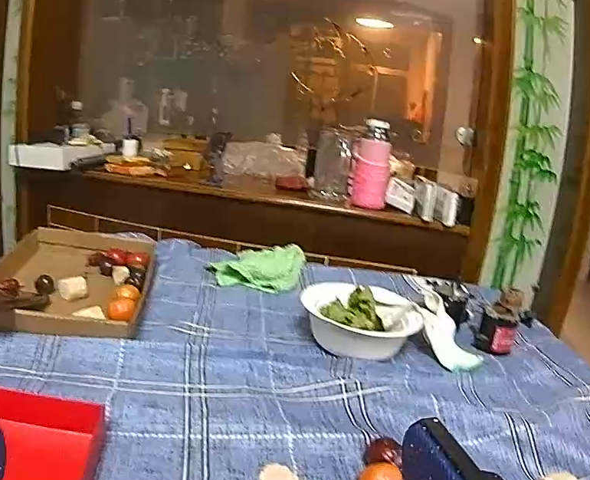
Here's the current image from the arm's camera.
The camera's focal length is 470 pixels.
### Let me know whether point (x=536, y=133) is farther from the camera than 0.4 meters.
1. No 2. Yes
2

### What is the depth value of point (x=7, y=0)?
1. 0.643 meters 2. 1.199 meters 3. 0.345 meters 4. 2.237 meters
2

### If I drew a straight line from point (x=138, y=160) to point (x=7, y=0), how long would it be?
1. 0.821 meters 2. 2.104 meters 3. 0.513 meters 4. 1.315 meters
1

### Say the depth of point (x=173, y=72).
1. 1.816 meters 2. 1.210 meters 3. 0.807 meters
2

